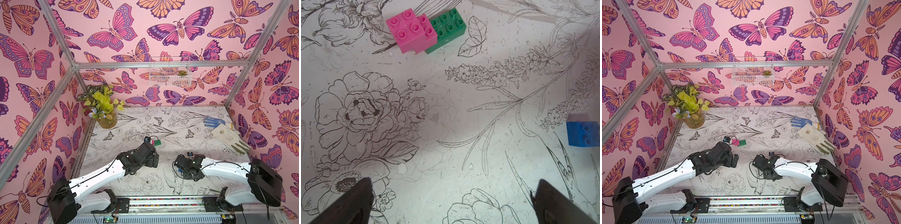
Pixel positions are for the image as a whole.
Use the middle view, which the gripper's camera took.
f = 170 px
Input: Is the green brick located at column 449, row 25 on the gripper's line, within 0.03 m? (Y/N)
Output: N
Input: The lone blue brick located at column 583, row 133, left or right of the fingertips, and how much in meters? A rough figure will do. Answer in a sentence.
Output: The lateral offset of the lone blue brick located at column 583, row 133 from the gripper fingertips is 0.17 m to the right.
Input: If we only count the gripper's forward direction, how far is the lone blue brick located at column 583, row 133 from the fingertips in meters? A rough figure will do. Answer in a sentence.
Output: Measured along the approach axis, the fingertips are short of the lone blue brick located at column 583, row 133 by 0.11 m.
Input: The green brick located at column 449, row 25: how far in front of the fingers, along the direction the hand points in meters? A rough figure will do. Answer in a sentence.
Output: To be level with the green brick located at column 449, row 25, the gripper must still advance 0.17 m.
